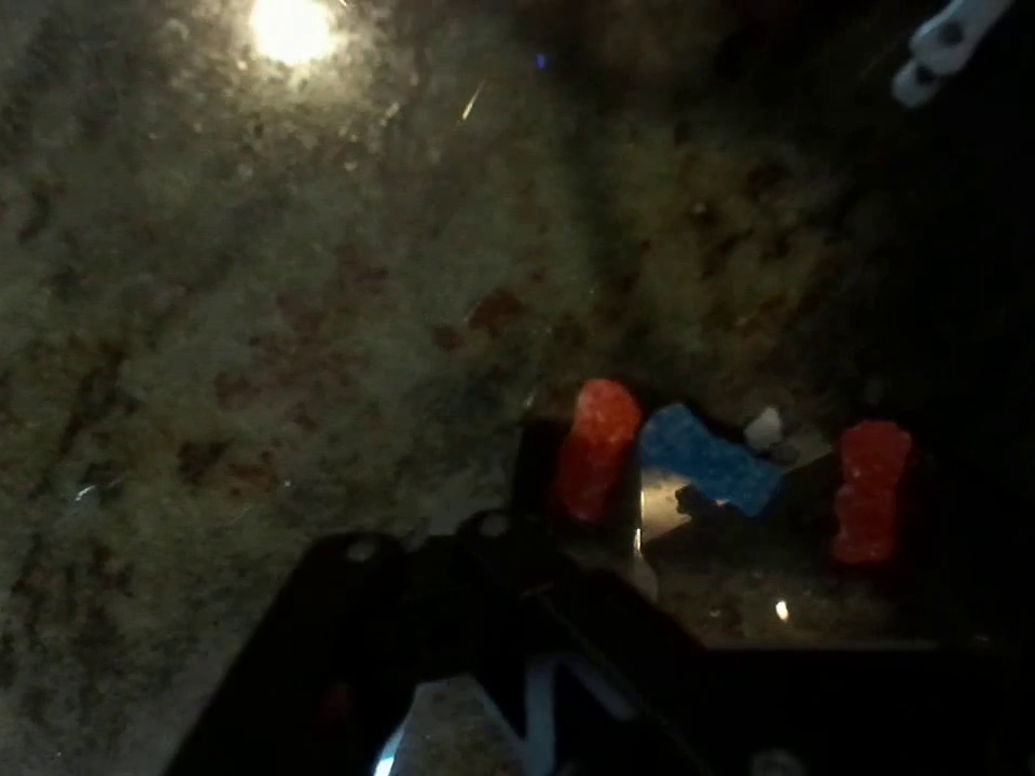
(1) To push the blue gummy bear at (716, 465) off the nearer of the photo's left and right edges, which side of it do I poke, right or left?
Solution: Left
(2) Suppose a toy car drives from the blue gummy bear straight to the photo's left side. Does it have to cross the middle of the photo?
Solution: Yes
